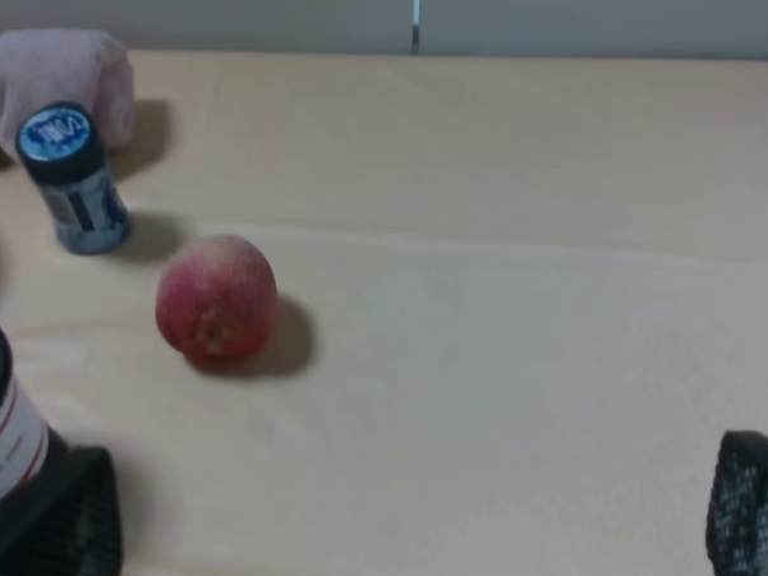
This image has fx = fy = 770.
**Suppose two grippers wait at opposite side edges of the image. Which one, left or right, has the shorter reach to the red peach?
(A) left
(B) right**
A

**Using only one horizontal arrow key, which one, left or right, walks a crosshair from the little bottle at 72,180 onto the red peach?
(A) left
(B) right**
B

**Seen through the front of a slide of this image, which side holds the little bottle at 72,180, right or left?
(A) left
(B) right**
A

